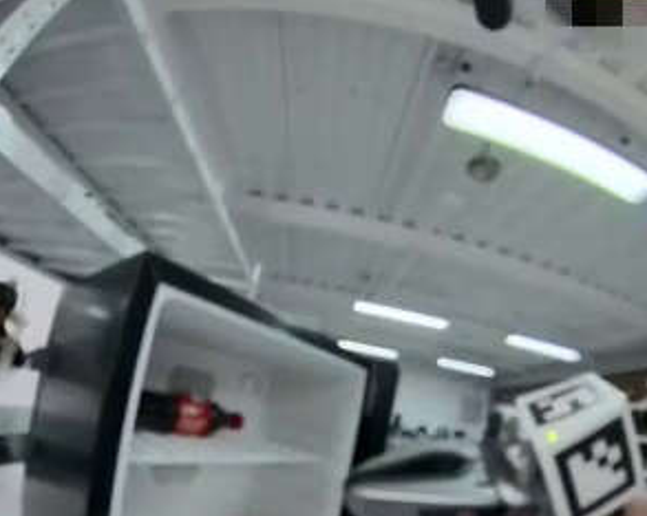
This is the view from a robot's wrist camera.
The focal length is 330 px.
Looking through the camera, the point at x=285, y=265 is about 4270 millimeters away.
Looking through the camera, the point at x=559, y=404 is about 177 millimeters away.
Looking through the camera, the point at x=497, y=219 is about 2649 millimeters away.
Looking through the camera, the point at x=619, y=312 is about 2966 millimeters away.
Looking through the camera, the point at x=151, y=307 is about 253 millimeters away.
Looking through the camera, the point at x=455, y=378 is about 4686 millimeters away.
